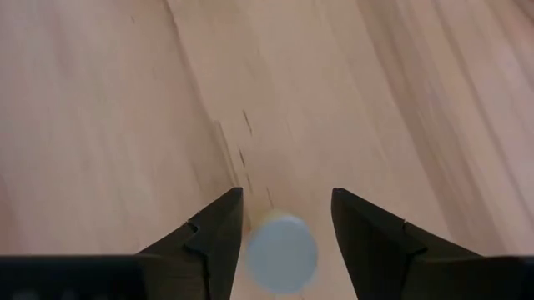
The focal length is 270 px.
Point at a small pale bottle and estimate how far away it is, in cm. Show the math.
Position in the image: (282, 252)
Opposite edges: (247, 245), (316, 262)
Size in pixels = √((316 − 247)² + (262 − 245)²) = 71 px
Physical size ≈ 2.7 cm
Distance from the camera = focal length × physical size / size in pixels = 270 × 2.7 / 71 = 10.3 cm
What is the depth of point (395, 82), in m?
0.17
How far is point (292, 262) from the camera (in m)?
0.10
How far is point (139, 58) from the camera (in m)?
0.17
